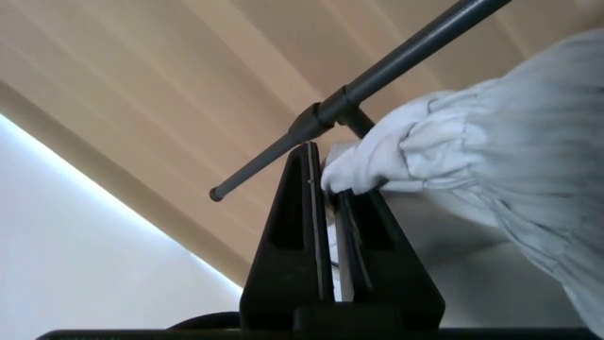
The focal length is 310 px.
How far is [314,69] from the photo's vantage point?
1.655 ft

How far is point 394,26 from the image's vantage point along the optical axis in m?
0.42

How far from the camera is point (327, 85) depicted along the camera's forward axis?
0.52m

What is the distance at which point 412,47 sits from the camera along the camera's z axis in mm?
253

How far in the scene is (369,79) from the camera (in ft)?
0.93

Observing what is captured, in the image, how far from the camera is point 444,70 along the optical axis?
17.62 inches

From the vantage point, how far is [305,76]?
519mm

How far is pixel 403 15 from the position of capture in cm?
40.9
